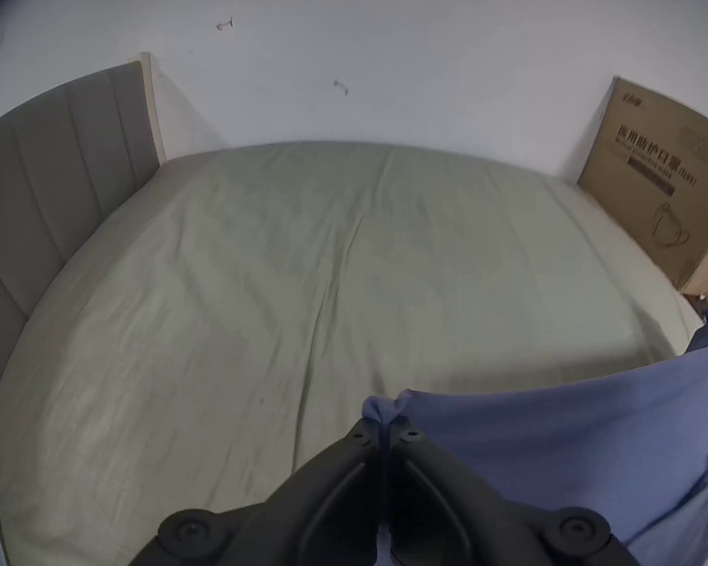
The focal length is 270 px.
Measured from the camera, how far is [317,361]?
248 mm

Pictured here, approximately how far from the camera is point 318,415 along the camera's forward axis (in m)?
0.21

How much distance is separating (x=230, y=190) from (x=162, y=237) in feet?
0.57

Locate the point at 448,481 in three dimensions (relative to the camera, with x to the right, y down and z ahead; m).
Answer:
(0.025, 0.054, 0.059)

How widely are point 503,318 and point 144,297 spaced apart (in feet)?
1.50

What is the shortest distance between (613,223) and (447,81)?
670 millimetres

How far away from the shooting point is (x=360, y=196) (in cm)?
48.3

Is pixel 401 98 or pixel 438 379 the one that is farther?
pixel 401 98

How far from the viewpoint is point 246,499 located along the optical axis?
0.513 ft

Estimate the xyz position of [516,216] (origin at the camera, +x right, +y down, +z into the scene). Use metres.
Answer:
(0.325, -0.143, 0.485)

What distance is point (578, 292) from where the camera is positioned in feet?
1.09

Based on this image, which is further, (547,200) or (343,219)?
(547,200)

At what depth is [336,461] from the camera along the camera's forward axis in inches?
2.93

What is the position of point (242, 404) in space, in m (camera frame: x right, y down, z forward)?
(-0.100, 0.104, 0.214)

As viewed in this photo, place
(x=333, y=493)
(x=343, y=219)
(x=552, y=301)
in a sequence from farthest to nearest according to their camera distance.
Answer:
1. (x=343, y=219)
2. (x=552, y=301)
3. (x=333, y=493)

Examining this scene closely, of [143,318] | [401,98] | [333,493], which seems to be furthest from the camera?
[401,98]

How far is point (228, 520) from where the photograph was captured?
0.05 meters

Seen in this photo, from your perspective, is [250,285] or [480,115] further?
[480,115]

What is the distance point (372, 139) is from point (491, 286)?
2.070ft

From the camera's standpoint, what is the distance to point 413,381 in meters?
0.23

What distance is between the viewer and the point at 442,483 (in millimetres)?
59

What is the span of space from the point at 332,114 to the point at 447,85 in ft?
1.12

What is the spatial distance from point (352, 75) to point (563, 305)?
751 mm
